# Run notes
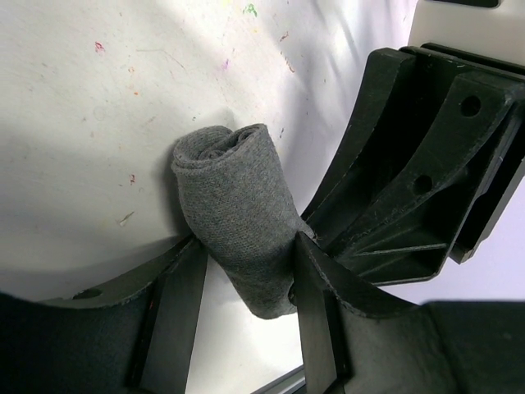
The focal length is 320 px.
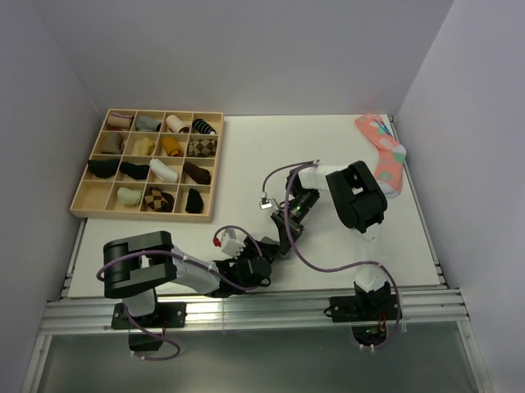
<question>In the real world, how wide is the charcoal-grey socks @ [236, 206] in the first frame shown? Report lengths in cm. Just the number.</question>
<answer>4.2</answer>
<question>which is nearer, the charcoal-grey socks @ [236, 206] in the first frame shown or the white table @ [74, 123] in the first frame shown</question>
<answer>white table</answer>
